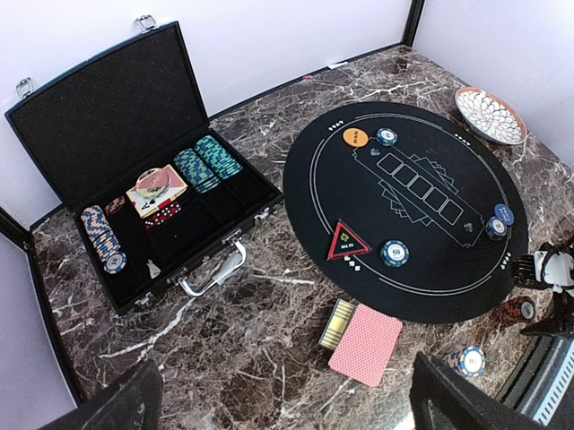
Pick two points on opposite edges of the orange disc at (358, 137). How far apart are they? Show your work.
Real span ≈ 4.9 cm
Edge pixels: (343, 137), (368, 137)
Apparent span = 368 − 343 = 25 px
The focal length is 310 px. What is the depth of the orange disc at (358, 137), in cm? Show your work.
Depth = focal length × real span ÷ apparent span = 310 × 4.9 ÷ 25 = 60.8 cm
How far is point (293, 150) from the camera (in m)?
0.549
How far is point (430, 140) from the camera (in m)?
0.573
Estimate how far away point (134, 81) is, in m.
0.408
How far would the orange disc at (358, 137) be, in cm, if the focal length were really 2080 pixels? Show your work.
Depth = focal length × real span ÷ apparent span = 2080 × 4.9 ÷ 25 = 407.7 cm
